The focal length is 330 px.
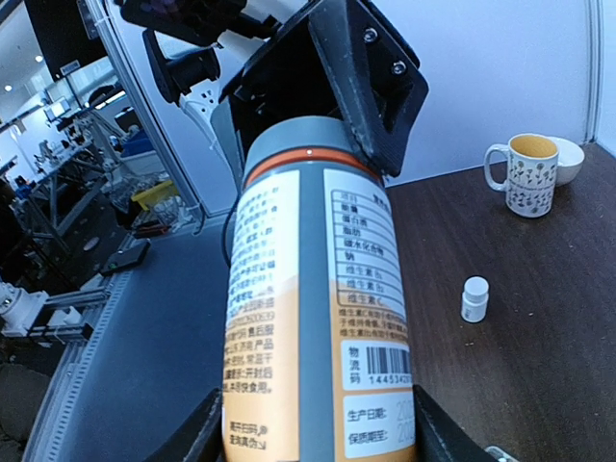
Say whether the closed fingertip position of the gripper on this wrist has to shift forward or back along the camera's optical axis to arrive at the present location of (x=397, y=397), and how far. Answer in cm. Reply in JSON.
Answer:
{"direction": "back", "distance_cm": 2.8}

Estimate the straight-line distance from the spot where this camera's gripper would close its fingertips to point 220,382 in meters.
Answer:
0.38

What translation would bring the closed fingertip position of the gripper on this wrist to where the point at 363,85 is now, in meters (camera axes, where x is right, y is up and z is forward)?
(0.016, 0.103, 0.012)

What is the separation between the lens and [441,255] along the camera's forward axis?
0.48 metres

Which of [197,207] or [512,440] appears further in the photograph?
[197,207]

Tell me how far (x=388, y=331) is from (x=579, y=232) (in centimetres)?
54.2

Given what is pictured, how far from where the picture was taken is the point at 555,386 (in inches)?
10.62

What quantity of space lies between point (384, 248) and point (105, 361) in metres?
0.63

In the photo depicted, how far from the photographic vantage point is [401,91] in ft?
0.45

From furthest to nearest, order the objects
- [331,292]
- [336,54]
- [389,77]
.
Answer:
[389,77]
[336,54]
[331,292]

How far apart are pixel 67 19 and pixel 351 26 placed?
0.80 meters

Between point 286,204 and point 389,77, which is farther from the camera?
point 389,77

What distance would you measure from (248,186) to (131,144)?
3.099ft

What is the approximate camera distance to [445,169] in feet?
2.31

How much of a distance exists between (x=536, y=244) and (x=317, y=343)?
0.50m

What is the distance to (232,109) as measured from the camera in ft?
0.47

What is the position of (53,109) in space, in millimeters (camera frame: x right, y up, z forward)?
(-3126, 1437, 2892)

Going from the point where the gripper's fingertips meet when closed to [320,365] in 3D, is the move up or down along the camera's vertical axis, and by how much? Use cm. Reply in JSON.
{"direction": "up", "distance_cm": 2.7}

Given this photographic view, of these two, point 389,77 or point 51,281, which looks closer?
point 389,77

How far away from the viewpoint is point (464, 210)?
542 millimetres

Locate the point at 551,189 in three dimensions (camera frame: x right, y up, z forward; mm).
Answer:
(390, 64, 432)

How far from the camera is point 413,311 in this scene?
42.2cm

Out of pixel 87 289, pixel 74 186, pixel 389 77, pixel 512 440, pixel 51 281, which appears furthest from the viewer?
pixel 74 186

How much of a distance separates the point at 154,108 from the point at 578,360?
0.84m

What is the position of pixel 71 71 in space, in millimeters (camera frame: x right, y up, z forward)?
(-559, 363, 553)

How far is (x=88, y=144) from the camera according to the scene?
3121 millimetres

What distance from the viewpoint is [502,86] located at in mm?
573
